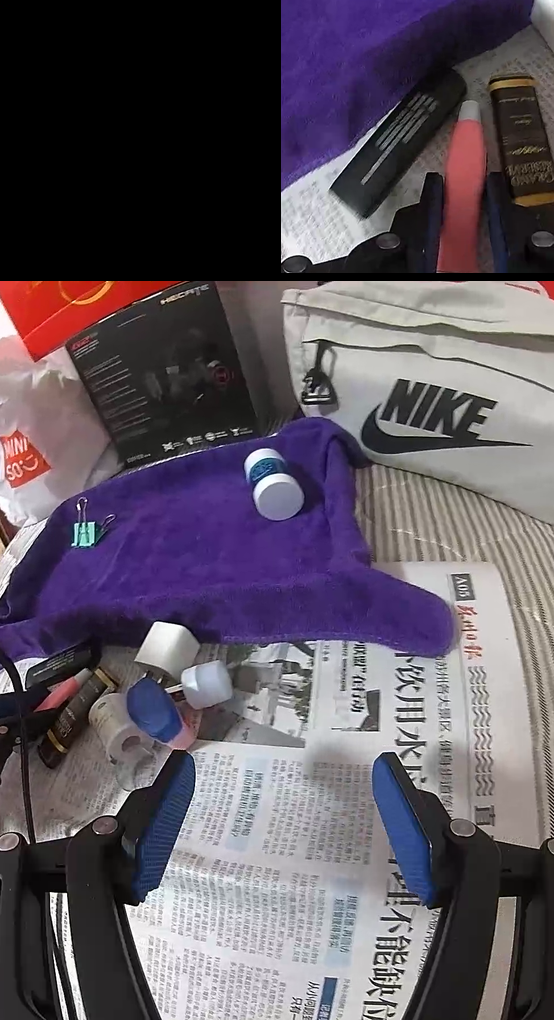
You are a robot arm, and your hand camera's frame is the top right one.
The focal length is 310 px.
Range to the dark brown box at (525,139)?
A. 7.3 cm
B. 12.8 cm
B. 12.8 cm
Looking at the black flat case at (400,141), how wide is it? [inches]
0.9 in.
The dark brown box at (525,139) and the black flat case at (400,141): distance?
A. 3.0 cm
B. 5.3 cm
B. 5.3 cm
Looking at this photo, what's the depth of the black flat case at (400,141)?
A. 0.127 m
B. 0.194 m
A. 0.127 m
